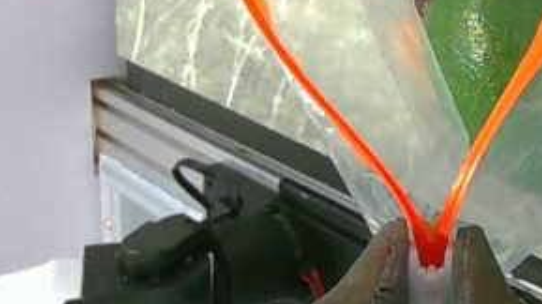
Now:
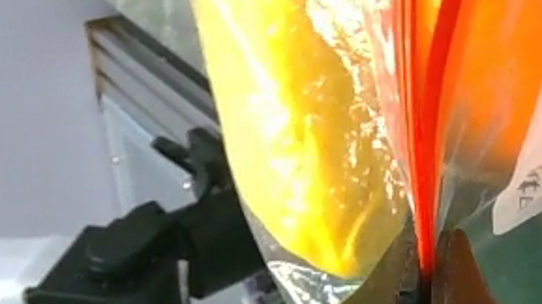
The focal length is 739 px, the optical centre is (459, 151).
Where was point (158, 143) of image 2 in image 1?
[177, 167]
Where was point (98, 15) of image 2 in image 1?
[105, 74]
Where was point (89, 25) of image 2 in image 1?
[94, 83]
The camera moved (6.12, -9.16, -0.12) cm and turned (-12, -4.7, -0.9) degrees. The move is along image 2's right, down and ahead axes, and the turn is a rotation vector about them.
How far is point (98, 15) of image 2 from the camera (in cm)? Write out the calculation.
In image 1: (105, 74)
Lens distortion: small
With the camera's turn undone = (105, 74) rotated by (12, 4.7, 0.9) degrees = (166, -88)
Disparity in y = -88 - 15 = -103 px
Pixels from centre = -88 - 151 = -239 px
Depth = (focal length × move down - pixels from centre × move ahead) / disparity = (739 × (-9.16) - (-239) × (-0.12)) / (-103) = (-6769.24 - 28.68) / (-103) = -6797.92 / (-103) = 66.0 cm
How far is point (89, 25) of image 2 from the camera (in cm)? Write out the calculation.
In image 1: (94, 83)
Lens distortion: small
With the camera's turn undone = (94, 83) rotated by (12, 4.7, 0.9) degrees = (156, -78)
Disparity in y = -78 - 25 = -103 px
Pixels from centre = -78 - 151 = -229 px
Depth = (focal length × move down - pixels from centre × move ahead) / disparity = (739 × (-9.16) - (-229) × (-0.12)) / (-103) = (-6769.24 - 27.48) / (-103) = -6796.72 / (-103) = 66.0 cm
